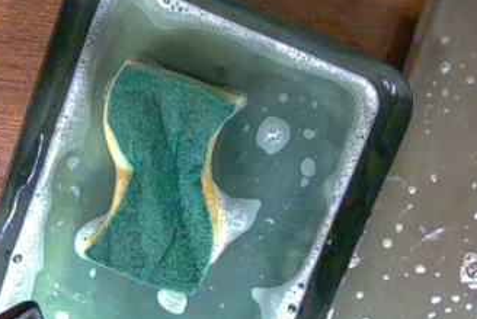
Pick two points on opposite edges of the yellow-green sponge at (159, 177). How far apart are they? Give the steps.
Physical span ≈ 11.5 cm
Edges: (141, 283), (178, 75)
Apparent span = √((178 − 141)² + (283 − 75)²) = 211 px
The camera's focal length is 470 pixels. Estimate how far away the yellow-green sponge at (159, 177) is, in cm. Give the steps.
Distance = focal length × physical span ÷ apparent span = 470 × 11.5 ÷ 211 = 25.6 cm
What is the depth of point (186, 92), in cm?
24.8
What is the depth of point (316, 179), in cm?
29.3
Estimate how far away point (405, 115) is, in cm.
27.2
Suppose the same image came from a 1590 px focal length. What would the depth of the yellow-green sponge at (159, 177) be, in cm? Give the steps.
Distance = focal length × physical span ÷ apparent span = 1590 × 11.5 ÷ 211 = 86.7 cm
